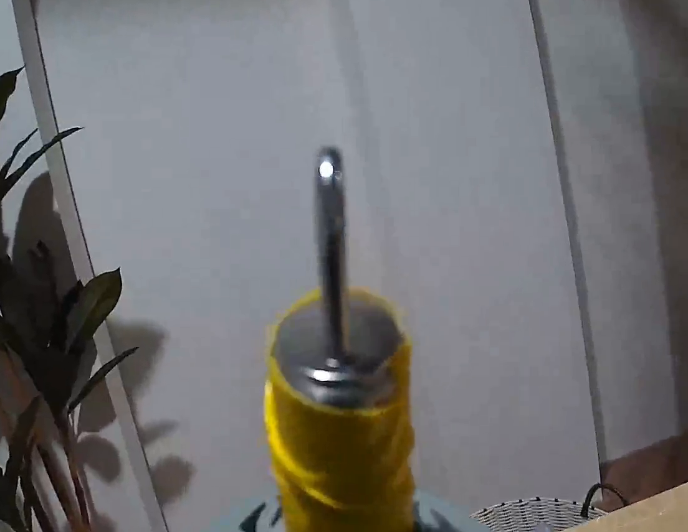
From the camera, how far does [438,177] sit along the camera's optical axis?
5.288 feet

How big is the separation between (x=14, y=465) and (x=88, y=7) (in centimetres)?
116.5

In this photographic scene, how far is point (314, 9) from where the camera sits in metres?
1.70

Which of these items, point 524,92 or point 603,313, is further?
point 603,313

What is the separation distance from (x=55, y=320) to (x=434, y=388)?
0.98m

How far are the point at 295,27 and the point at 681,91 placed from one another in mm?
1309

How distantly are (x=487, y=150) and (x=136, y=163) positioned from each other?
37.21 inches

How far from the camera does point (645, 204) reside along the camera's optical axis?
6.476ft

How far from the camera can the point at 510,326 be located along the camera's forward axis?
5.530 ft

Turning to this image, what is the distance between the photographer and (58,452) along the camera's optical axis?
1.40m

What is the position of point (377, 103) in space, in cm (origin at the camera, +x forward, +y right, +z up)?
(156.5, 8.5, 41.9)

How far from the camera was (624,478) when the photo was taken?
6.120 feet

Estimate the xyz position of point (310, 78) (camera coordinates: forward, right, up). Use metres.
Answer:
(1.711, -0.096, 0.527)

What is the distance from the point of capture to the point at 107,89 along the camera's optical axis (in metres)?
1.60

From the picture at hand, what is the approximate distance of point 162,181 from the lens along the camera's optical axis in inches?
64.87

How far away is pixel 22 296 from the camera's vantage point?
1313 millimetres

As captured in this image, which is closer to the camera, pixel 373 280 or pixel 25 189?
pixel 25 189

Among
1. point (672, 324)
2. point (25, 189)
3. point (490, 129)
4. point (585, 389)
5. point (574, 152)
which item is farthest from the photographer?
point (672, 324)

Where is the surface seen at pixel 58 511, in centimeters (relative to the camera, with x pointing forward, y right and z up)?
(139.2, -69.8, -59.0)

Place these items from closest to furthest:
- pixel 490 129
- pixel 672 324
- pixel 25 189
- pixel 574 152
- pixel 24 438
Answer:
pixel 24 438
pixel 25 189
pixel 490 129
pixel 574 152
pixel 672 324

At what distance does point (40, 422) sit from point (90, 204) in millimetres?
585

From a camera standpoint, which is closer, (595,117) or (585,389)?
(585,389)

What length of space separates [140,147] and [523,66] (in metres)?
1.06
